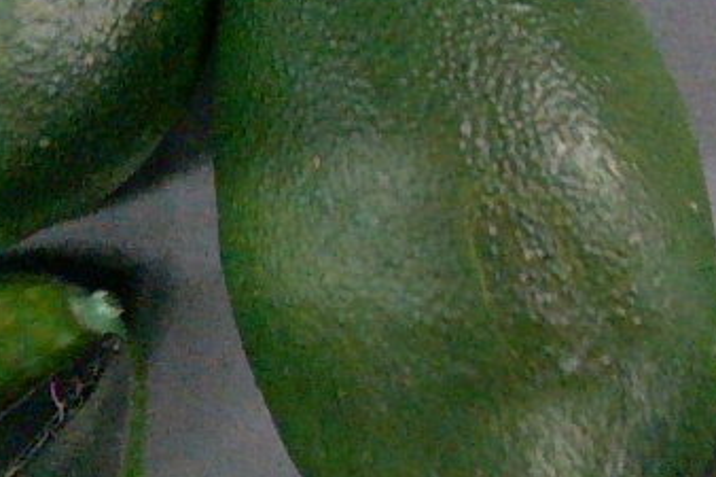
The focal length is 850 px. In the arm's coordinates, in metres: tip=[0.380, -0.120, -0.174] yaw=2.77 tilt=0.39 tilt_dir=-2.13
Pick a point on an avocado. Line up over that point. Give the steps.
Avocado: at (471, 196)
Where the gripper would land: (473, 371)
Gap right in the picture ≈ -0.004 m
Gap up in the picture ≈ 0.025 m
Picture right, in the arm's axes = (cos(yaw), sin(yaw)) = (cos(2.77), sin(2.77)) = (-0.932, 0.363)
Picture up, in the arm's axes = (-sin(yaw), cos(yaw)) = (-0.363, -0.932)
Move = gap right × picture right + gap up × picture up = -0.004 × (-0.932, 0.363) + 0.025 × (-0.363, -0.932) = (-0.005, -0.025) m
Target = tip + move = (0.380, -0.120) + (-0.005, -0.025) = (0.375, -0.145) m
Distance to move = √((-0.005)² + (-0.025)²) = 0.025 m
Lined up already (within 0.02 m)? 0.025 ≥ 0.02, so no
